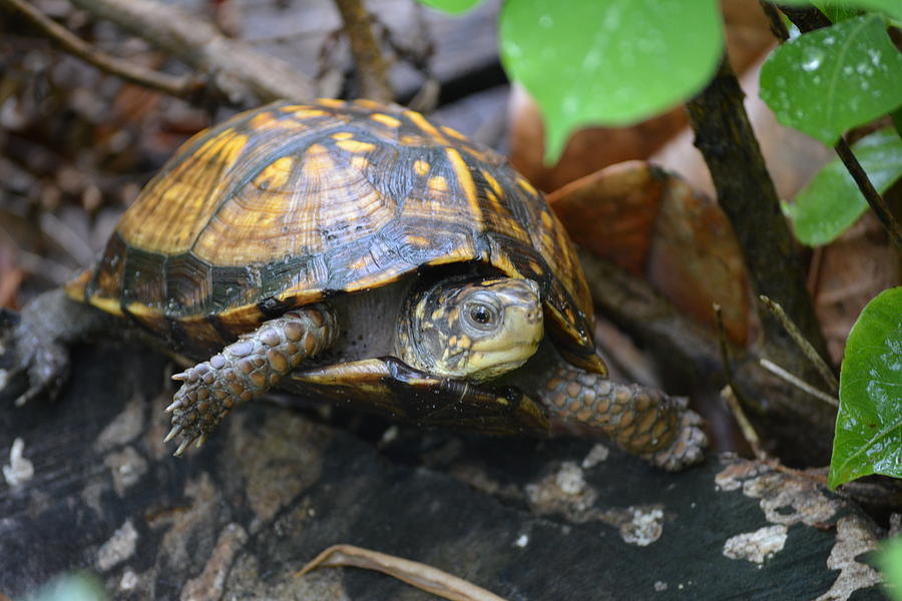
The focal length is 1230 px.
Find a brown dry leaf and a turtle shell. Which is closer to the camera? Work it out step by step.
Brown dry leaf: pixel (660, 237), depth ≈ 38.7 cm
Turtle shell: pixel (324, 224), depth ≈ 30.6 cm
Compare the depths: 30.6 < 38.7
Closer to the camera: turtle shell
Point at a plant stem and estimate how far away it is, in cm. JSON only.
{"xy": [753, 208], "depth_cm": 32.9}
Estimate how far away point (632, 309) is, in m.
0.40
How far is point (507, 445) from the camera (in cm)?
33.9
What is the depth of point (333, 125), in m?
0.33
